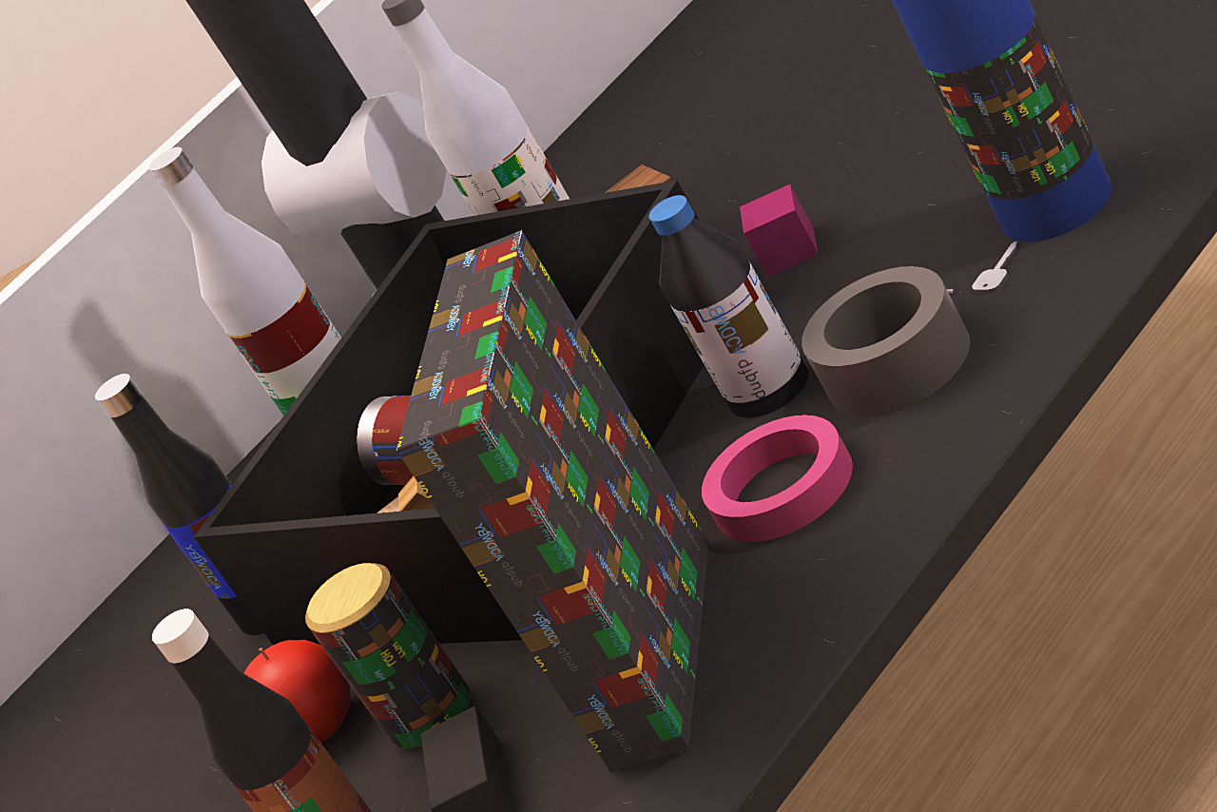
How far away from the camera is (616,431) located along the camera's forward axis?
1.694 m

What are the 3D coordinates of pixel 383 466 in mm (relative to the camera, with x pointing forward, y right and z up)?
(1977, -174, -47)

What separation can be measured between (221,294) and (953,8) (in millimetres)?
635

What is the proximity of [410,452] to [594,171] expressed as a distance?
0.889 meters

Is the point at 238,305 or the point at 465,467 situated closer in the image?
the point at 465,467

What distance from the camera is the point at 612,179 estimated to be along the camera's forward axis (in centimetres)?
232.2

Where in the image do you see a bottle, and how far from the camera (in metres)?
(254,728), 1.588 metres

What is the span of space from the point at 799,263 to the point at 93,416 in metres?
0.606

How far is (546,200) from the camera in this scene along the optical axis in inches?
83.47

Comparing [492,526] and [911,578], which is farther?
[911,578]

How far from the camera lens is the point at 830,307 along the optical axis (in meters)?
1.867

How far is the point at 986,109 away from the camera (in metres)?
1.835

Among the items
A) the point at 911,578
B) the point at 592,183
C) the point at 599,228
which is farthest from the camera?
the point at 592,183

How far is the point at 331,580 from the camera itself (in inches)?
68.79

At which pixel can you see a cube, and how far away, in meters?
[779, 230], 2.025 meters

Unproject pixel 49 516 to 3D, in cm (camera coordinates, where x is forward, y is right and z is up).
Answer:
(212.3, -46.4, -9.2)

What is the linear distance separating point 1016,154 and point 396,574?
1.777ft

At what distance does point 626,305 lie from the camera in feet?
6.275

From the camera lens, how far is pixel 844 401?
1.826 m
